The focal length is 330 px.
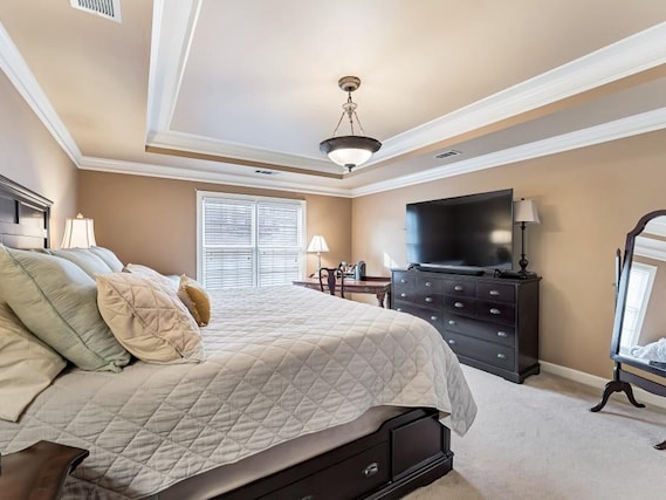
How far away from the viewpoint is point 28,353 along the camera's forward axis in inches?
44.0

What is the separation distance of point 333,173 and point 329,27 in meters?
3.12

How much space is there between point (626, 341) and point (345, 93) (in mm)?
3022

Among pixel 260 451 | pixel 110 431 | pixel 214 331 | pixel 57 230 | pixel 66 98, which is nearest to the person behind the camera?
pixel 110 431

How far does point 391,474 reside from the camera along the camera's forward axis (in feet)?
5.57

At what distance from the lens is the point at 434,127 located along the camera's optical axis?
11.0 feet

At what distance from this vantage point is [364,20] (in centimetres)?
187

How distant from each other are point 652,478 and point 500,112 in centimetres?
271

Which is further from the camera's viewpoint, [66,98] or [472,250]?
[472,250]

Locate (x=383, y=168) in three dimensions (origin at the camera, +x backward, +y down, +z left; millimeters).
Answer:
(-4344, -1086, -670)

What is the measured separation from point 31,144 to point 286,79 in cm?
190

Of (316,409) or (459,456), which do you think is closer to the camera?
(316,409)

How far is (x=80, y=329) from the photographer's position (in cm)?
125

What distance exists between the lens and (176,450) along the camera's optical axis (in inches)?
46.4

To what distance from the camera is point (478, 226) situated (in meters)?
3.64

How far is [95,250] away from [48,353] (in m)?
1.41

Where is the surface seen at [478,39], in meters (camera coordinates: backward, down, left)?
(-2.00, -1.29, -0.89)

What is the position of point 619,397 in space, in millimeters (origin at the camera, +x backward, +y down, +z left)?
(-2778, 1263, -2459)

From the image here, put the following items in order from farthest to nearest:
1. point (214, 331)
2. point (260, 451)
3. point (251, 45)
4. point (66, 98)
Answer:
point (66, 98)
point (251, 45)
point (214, 331)
point (260, 451)

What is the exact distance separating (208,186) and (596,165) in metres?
4.60

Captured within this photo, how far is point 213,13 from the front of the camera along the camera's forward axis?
1.83m

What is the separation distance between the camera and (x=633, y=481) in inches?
71.1
